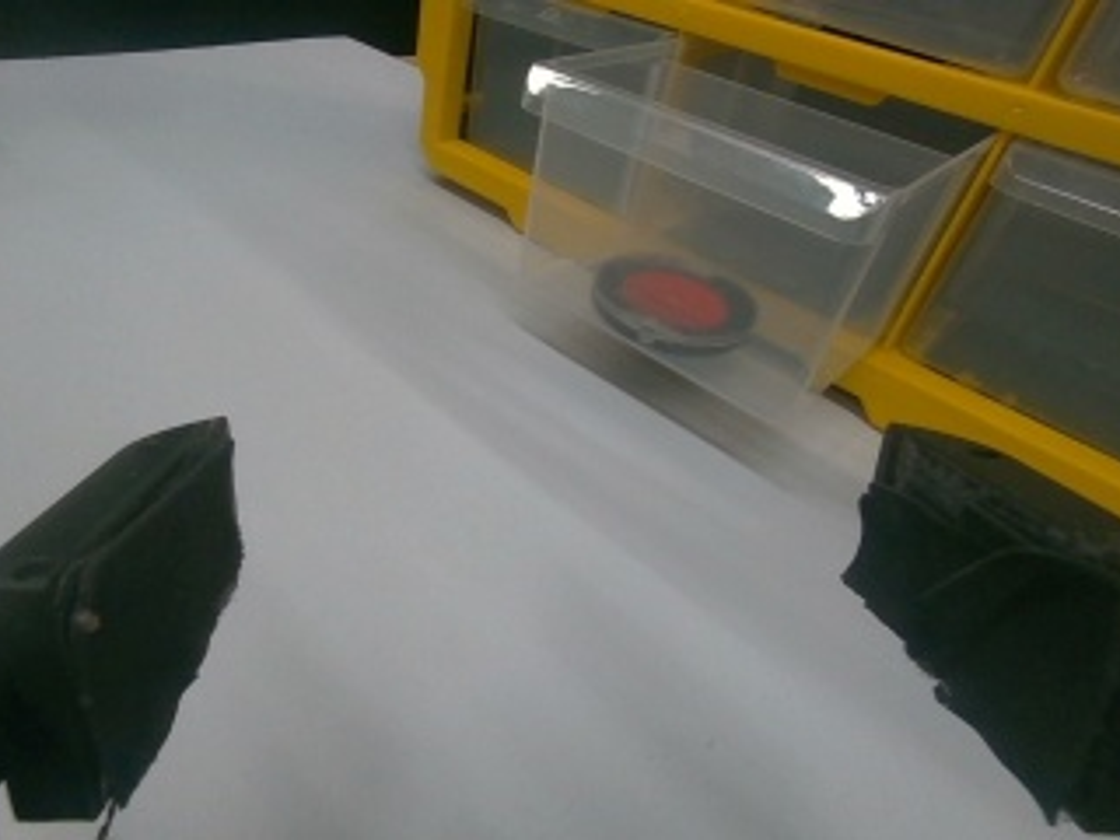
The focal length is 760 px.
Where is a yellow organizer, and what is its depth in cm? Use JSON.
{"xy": [908, 393], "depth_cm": 27.4}
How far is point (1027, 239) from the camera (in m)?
0.24
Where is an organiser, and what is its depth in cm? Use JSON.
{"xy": [736, 208], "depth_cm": 21.7}
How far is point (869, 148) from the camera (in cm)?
25.0
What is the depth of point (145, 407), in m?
0.24
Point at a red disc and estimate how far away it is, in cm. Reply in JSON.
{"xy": [666, 292], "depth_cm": 24.5}
